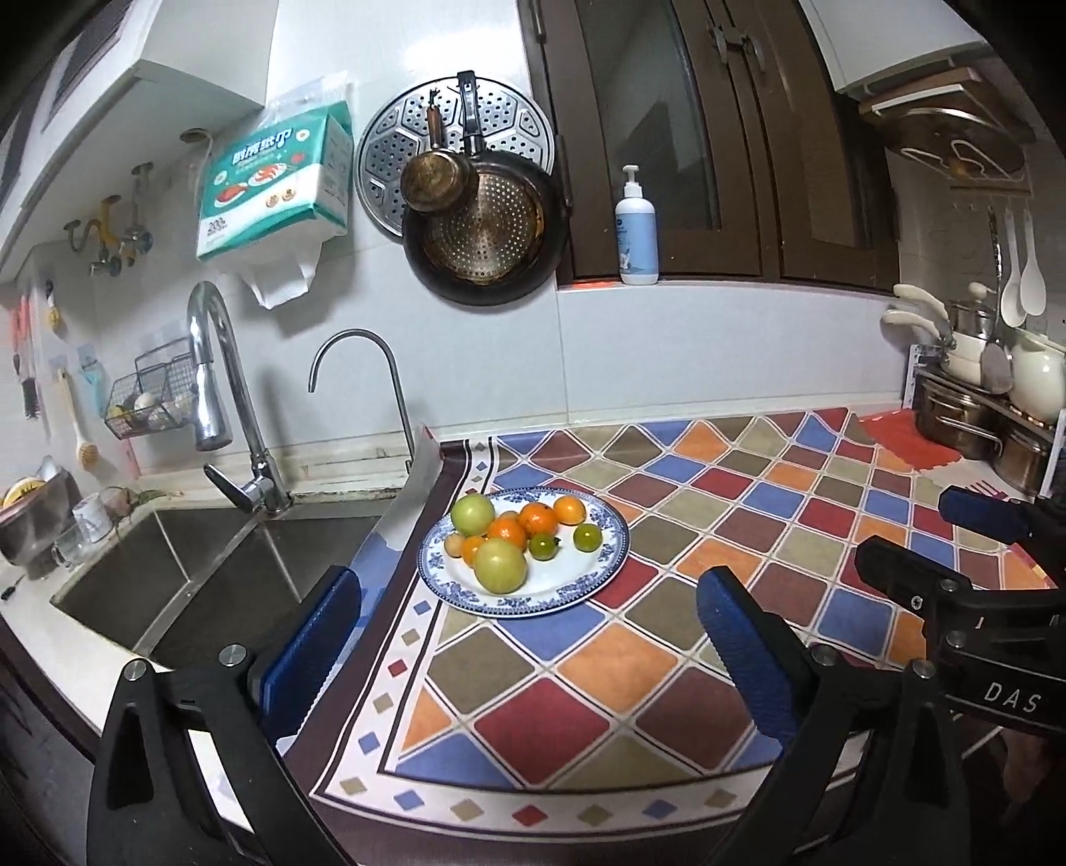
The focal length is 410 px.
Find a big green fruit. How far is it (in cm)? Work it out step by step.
Pixel: (472, 515)
Endpoints: (460, 532), (484, 496)
Span in the image = √((484 - 460)² + (532 - 496)²) = 43 px
True span ≈ 4.7 cm
Distance from the camera = focal length × true span / span in the image = 410 × 4.7 / 43 = 44.8 cm
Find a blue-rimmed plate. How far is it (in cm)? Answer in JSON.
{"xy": [560, 581], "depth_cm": 37.0}
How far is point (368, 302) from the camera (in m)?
0.563
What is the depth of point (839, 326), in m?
0.551
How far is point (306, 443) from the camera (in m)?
0.660
